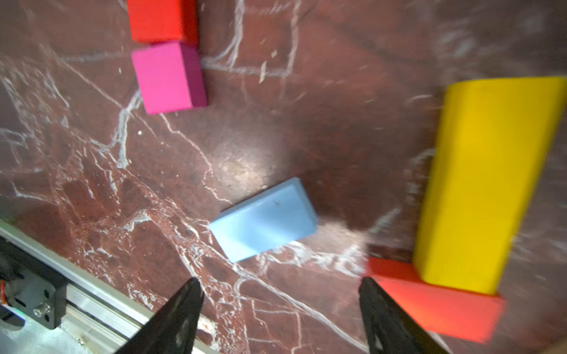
Estimate the real-world distance between point (423, 342) and point (169, 104).
A) 0.139 m
B) 0.280 m
C) 0.563 m
A
Next: point (112, 129) or point (169, 104), which is closer to the camera?
A) point (169, 104)
B) point (112, 129)
A
the camera and point (423, 342) more than 0.02 m apart?
A) No
B) Yes
B
depth of point (104, 110) relative to point (467, 241), how much more
A) 0.043 m
B) 0.078 m
A
Under 0.3 m from the camera, point (207, 315)?
A) Yes
B) No
A
Calculate the distance from point (104, 110) to point (207, 315).
A) 0.249 m
B) 0.369 m
C) 0.168 m
C
